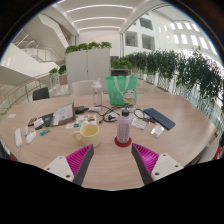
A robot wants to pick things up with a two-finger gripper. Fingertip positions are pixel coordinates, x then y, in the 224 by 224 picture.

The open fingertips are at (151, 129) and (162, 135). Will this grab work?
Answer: Yes

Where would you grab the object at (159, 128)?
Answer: [[153, 128], [162, 133]]

